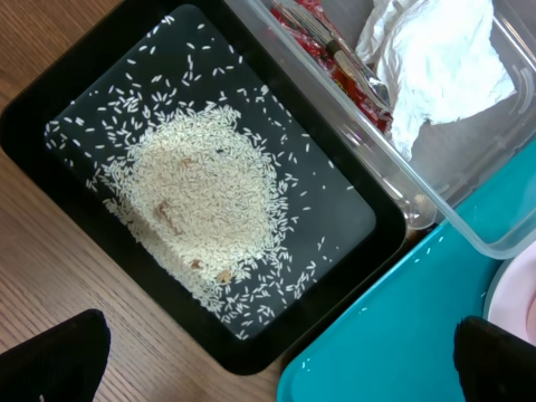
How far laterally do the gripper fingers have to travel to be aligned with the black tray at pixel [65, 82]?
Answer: Left 16.7 cm
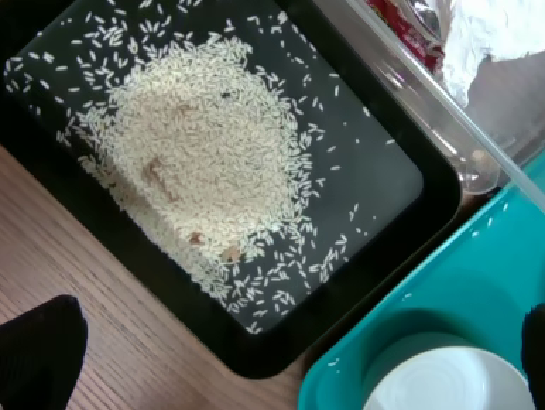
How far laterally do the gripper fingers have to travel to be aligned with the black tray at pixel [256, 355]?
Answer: Left 3.5 cm
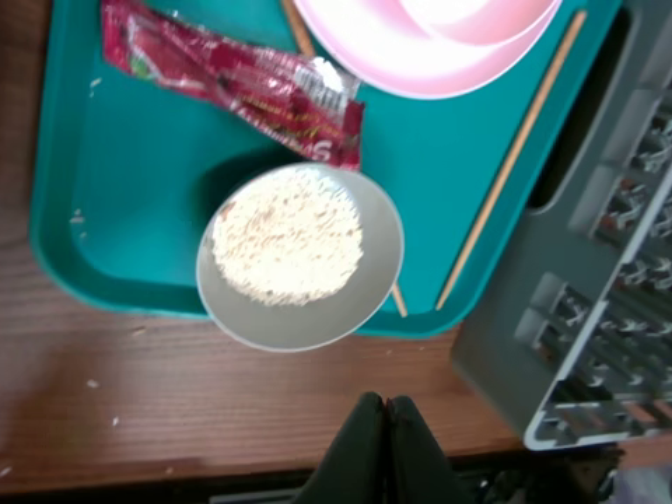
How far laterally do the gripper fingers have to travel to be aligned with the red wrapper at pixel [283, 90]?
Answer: Left 5.4 cm
